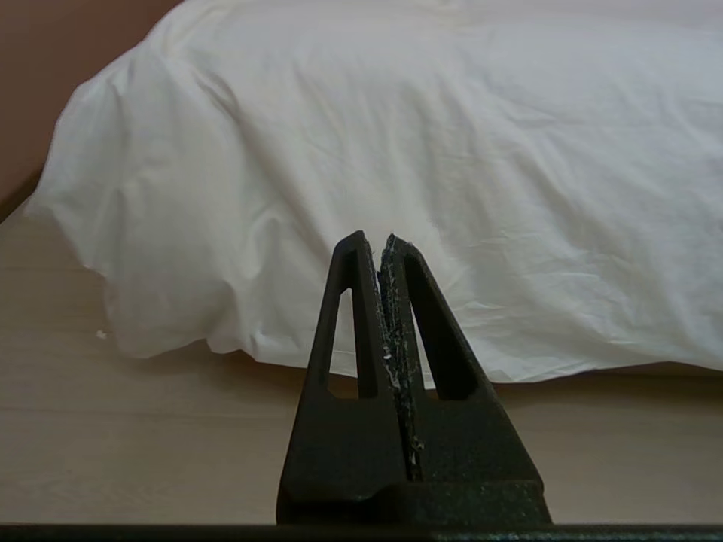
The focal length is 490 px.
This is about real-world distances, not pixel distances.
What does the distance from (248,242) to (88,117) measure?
243 millimetres

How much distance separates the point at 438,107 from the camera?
0.55m

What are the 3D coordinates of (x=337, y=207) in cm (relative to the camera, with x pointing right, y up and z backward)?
(-2.8, 7.5, -57.1)

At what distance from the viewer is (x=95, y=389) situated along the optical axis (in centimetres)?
86.5

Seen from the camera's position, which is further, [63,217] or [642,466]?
[642,466]

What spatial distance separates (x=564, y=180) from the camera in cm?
56.7

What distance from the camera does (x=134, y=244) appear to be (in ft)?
2.02

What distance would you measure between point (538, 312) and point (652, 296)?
0.14 meters

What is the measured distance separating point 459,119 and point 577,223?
18.6cm

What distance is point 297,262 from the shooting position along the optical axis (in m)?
0.61

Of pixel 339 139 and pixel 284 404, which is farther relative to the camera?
pixel 284 404

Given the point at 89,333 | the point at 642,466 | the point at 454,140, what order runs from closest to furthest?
the point at 454,140, the point at 642,466, the point at 89,333

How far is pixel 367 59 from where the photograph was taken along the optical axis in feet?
1.83

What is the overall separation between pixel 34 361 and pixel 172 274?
498 millimetres

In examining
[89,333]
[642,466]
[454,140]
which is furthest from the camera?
[89,333]

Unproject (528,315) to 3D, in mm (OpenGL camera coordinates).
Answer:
(214, -57, -632)

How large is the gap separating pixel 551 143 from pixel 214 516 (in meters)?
0.67

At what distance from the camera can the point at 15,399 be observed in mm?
839

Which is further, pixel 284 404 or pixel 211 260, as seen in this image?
pixel 284 404

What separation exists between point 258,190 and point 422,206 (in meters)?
0.20

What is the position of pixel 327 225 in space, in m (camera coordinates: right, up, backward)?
(-0.040, 0.054, -0.573)

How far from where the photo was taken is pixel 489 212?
57.9 cm

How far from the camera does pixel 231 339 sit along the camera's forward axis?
70.3 centimetres
